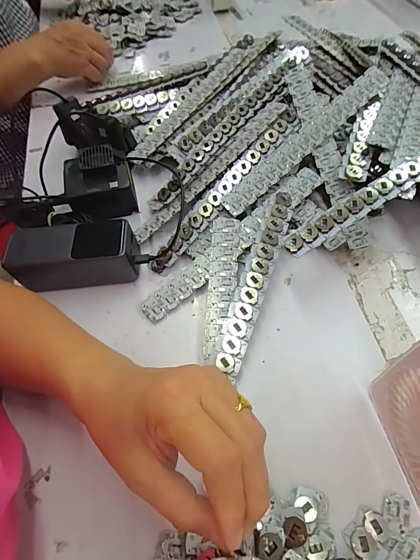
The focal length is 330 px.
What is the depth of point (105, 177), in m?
0.385
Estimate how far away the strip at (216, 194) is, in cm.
39.3
